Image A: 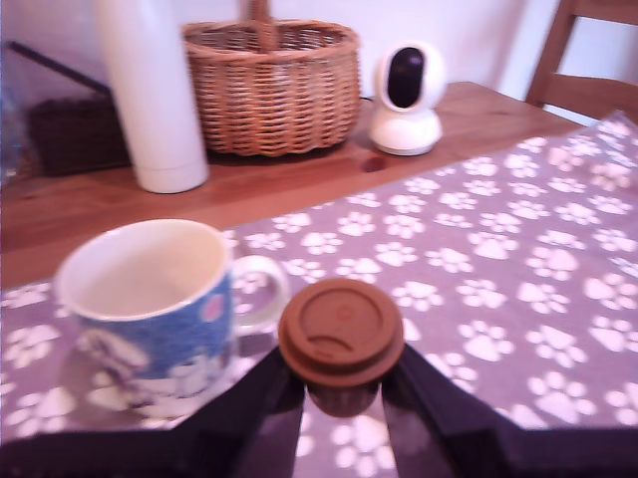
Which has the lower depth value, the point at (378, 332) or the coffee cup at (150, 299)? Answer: the point at (378, 332)
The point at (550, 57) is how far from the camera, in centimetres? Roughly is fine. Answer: approx. 71 centimetres
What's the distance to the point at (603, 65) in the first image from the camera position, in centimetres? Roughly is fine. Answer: approx. 88 centimetres
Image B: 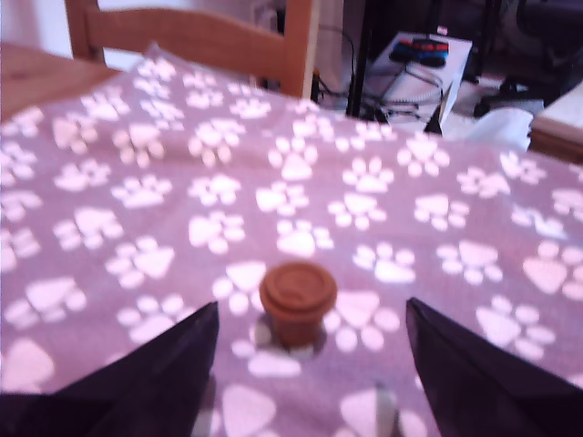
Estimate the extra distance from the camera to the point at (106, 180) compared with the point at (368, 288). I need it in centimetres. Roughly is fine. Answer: approx. 6 centimetres
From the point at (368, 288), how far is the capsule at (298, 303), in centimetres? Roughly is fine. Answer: approx. 6 centimetres
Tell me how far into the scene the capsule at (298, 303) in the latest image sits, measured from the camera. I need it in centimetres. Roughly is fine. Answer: approx. 15 centimetres
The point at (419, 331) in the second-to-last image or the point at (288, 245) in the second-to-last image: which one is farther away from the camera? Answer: the point at (288, 245) in the second-to-last image
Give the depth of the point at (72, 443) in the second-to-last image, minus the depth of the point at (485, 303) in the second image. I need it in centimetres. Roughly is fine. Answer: -14 centimetres
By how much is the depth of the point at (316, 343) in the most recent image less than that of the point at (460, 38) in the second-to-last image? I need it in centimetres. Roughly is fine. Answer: 54 centimetres
